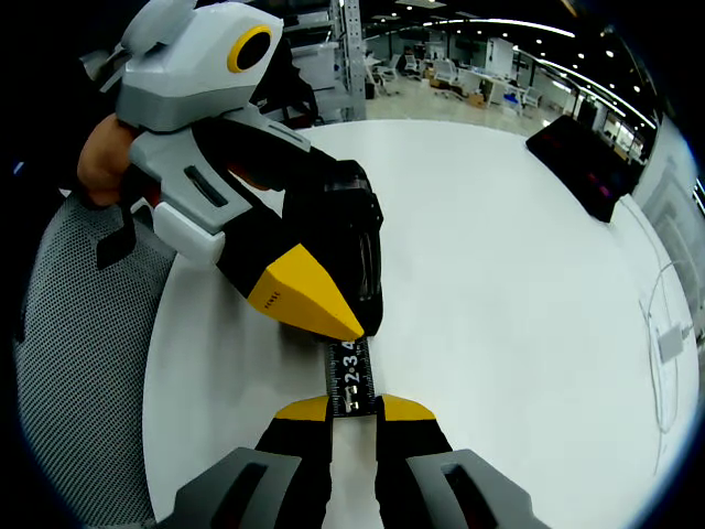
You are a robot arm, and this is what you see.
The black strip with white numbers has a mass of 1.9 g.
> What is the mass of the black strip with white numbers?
1.9 g
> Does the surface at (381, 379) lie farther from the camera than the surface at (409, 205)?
No.
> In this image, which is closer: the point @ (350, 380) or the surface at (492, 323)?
The point @ (350, 380).
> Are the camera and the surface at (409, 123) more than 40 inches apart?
No.
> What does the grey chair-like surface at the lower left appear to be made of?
It appears to be made of woven mesh fabric.
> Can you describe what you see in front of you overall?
A white table fills most of the view, and my black, grey and yellow gripper jaws are holding one end of a black ruler-like strip with white numbers. Another hand-held gripper with a yellow tip, gripped by a person's hand, reaches in from the left to the other end of the strip. Behind the table is an office-like space with chairs, desks and bright ceiling lights.
